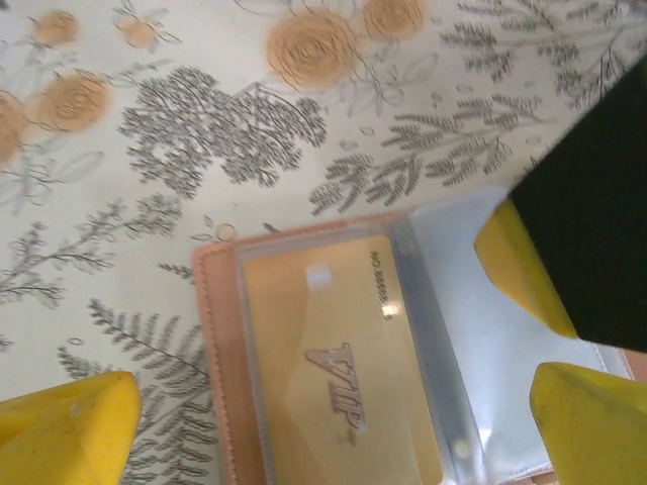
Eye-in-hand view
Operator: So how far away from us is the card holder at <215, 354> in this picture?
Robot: 14.4 cm
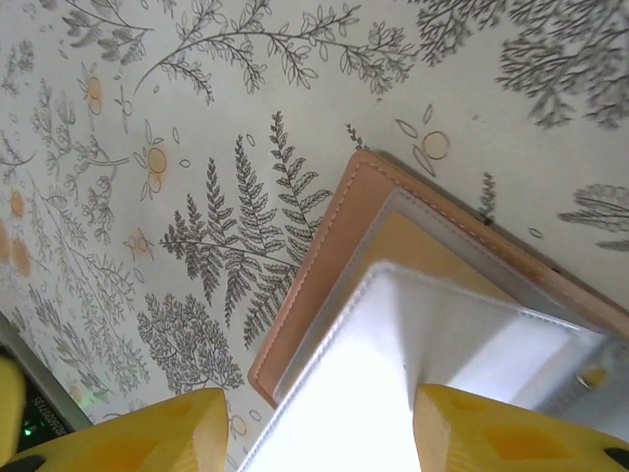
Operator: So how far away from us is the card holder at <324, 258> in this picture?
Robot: 13.8 cm
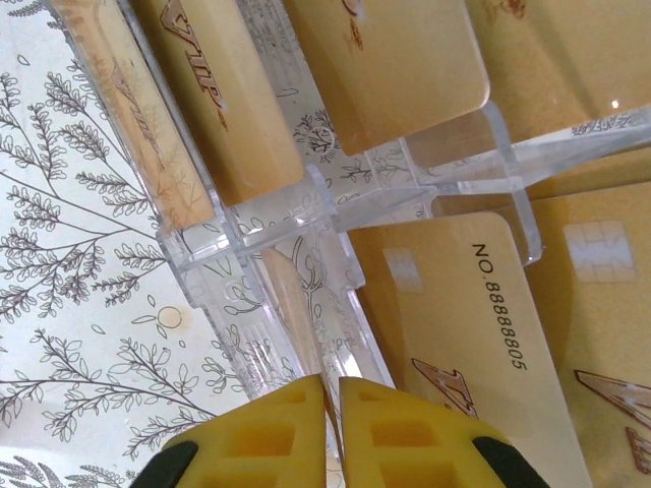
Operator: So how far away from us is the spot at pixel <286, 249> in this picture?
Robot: 15.2 cm
